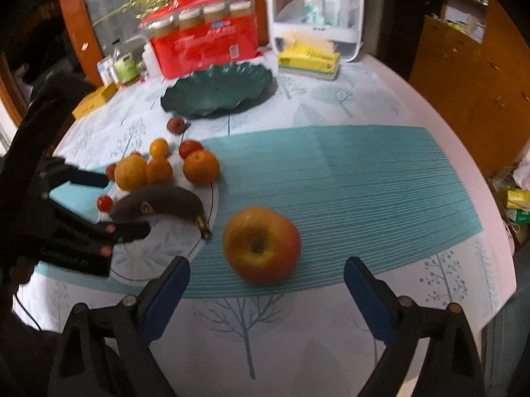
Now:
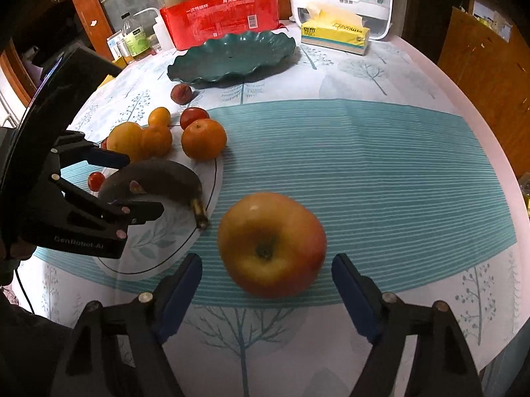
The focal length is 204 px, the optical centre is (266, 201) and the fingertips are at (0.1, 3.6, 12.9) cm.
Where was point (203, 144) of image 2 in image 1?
[201, 172]
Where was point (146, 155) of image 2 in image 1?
[150, 182]
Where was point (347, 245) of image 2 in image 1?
[319, 243]
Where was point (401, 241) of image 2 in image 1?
[366, 237]
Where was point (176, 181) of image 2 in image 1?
[180, 203]
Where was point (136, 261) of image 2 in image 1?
[151, 269]
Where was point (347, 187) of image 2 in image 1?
[319, 199]
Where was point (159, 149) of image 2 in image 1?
[163, 177]
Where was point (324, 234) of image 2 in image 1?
[299, 235]
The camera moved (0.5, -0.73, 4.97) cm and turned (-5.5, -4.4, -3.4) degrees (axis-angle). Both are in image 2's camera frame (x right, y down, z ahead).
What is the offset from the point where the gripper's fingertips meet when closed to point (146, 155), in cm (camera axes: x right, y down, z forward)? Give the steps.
Same point in image 1: (150, 182)
Lens distortion: too large to triangulate
Depth by eye ≈ 20.3 cm
Right of the camera ≈ -14.1 cm
Down from the camera ≈ -5.3 cm
From the fingertips = (right, down, depth) - fingertips = (-14.1, -5.3, 20.3) - (0.1, 3.6, 12.9) = (-14.2, -8.9, 7.4) cm
Between the fingers? no
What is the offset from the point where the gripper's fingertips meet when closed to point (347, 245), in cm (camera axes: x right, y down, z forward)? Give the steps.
Same point in image 1: (319, 243)
Lens distortion: small
Without the rotation = (319, 243) rotated by (5.5, 4.4, 3.4) degrees = (333, 227)
Disparity in y = 227 - 245 = -18 px
Pixels from centre = 227 - 201 = 26 px
Depth = (focal length × move down - pixels from centre × move ahead) / disparity = (204 × (-0.73) - 26 × 4.97) / (-18) = (-148.92 - 129.22) / (-18) = -278.14 / (-18) = 15.5 cm
Right of the camera ≈ 6.5 cm
Down from the camera ≈ 3.6 cm
From the fingertips = (right, down, depth) - fingertips = (6.5, 3.6, 15.5) - (0.1, 3.6, 12.9) = (6.4, 0.0, 2.6) cm
Between the fingers? no
